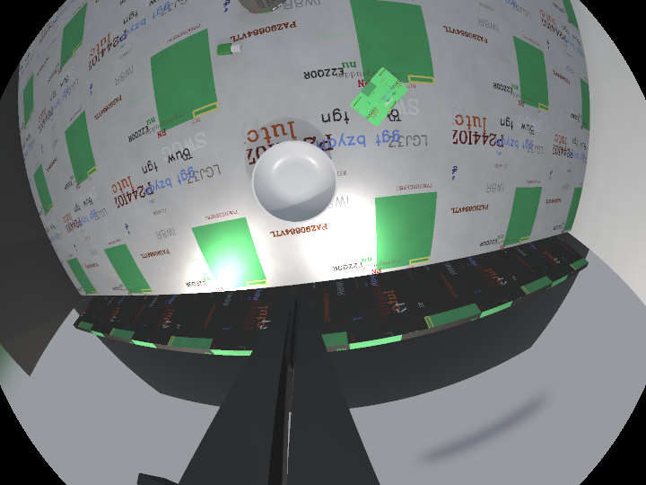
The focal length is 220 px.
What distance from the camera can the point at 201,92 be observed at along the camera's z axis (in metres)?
0.253

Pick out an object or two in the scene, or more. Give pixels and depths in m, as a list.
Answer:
- bowl (294,181): 0.337 m
- plug (228,48): 0.213 m
- card (379,96): 0.274 m

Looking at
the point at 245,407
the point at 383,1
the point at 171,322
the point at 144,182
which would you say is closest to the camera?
the point at 245,407

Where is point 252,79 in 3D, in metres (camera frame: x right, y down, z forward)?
(-0.105, -0.243, 0.253)

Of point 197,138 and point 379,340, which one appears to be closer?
point 197,138

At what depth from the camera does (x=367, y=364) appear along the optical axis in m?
2.297

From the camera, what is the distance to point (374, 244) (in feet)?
1.333

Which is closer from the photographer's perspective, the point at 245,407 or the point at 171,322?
the point at 245,407

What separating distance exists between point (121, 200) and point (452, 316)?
0.741 metres

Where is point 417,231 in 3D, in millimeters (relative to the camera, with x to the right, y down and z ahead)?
(182, -22, 395)

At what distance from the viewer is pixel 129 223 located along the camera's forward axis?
356 mm

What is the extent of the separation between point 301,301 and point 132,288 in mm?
646

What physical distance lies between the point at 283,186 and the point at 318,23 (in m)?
0.274

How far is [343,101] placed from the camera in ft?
0.916

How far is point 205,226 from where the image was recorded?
37.3cm

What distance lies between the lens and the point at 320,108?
0.930 feet

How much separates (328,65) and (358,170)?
175 millimetres

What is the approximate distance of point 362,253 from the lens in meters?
0.415
